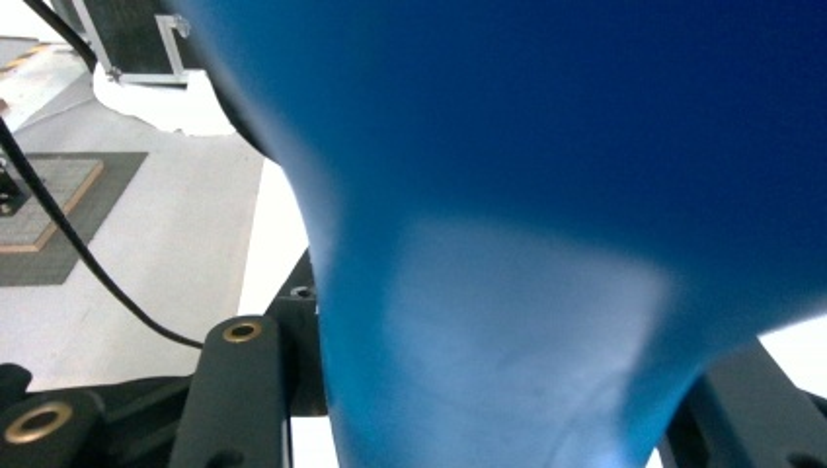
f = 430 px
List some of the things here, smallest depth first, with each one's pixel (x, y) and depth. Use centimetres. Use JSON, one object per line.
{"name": "dark gray mat", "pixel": [51, 264], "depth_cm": 107.0}
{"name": "wooden board", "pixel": [69, 182], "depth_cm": 130.7}

